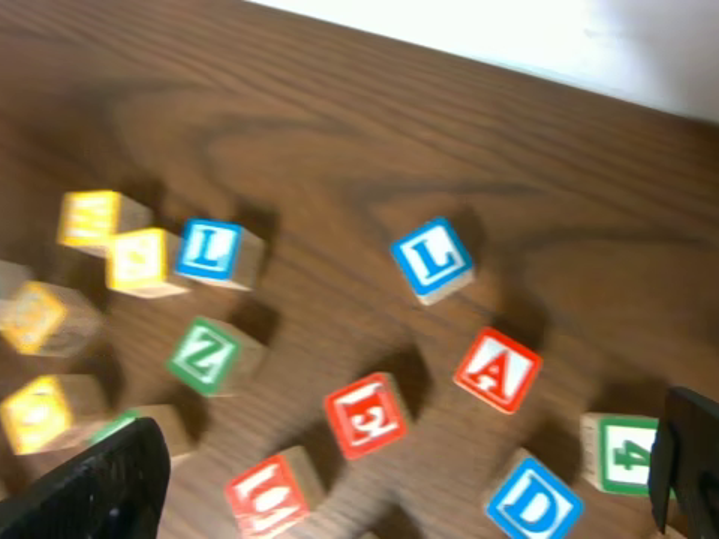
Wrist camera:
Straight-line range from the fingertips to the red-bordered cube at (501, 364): 13 cm.
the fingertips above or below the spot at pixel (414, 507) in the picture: Above.
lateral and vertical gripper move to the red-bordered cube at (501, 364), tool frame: 5 cm to the right, 6 cm down.
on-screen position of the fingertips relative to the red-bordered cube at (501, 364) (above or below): Below.
